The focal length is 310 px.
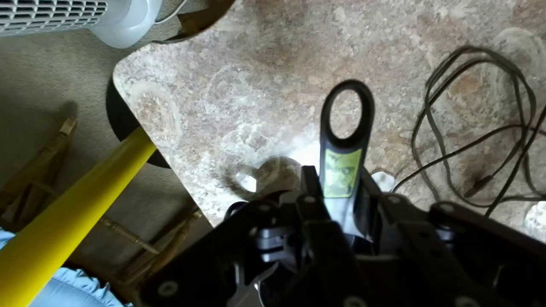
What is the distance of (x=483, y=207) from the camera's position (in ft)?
1.344

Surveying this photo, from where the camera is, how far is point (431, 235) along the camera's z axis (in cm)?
9.7

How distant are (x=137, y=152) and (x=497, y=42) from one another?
1.981 feet

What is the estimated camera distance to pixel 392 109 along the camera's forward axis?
351 mm

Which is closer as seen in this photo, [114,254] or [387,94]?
[387,94]

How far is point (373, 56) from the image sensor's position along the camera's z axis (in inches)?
12.79

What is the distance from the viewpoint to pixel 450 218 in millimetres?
113

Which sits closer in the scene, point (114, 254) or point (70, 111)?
point (70, 111)

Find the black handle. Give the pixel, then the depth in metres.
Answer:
(346, 145), 0.141 metres

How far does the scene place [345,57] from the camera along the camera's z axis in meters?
0.324

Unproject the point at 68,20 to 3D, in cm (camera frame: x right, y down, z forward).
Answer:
(-35.6, -23.1, 53.7)

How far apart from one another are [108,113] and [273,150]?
2.365 feet

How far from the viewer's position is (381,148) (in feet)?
1.220

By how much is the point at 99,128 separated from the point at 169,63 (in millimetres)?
736

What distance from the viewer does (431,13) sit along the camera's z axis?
308mm

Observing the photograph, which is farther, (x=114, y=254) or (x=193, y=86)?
(x=114, y=254)

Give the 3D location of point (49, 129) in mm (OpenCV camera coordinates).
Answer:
(-667, -75, 925)

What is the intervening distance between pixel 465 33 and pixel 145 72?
1.083ft

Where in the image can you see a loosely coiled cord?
(451, 156)
